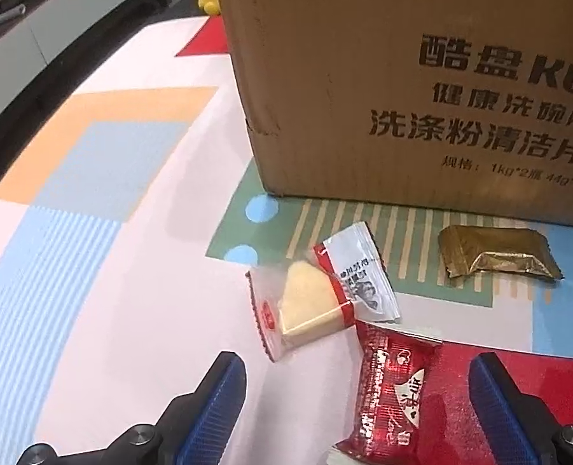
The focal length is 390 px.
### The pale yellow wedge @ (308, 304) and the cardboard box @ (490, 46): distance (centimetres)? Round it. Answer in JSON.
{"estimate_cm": 11}

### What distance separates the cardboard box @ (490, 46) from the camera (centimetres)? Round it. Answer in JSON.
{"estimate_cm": 10}

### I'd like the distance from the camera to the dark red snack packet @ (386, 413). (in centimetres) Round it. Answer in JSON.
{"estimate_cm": 11}

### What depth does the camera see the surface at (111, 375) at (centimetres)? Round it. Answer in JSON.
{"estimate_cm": 16}

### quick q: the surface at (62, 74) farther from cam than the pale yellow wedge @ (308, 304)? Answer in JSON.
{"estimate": true}

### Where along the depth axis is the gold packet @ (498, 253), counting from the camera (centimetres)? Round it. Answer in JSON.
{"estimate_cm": 15}

